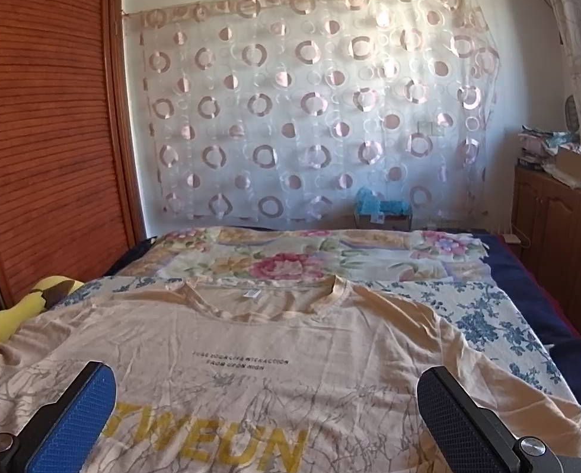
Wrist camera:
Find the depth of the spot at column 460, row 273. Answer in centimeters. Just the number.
112.4
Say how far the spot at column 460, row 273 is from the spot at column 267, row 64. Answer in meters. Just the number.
1.595
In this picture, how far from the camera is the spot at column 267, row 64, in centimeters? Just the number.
200.3
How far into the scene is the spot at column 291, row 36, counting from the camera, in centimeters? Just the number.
193.1
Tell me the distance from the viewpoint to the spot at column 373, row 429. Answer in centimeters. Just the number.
26.0
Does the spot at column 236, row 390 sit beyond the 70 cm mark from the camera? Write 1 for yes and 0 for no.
0
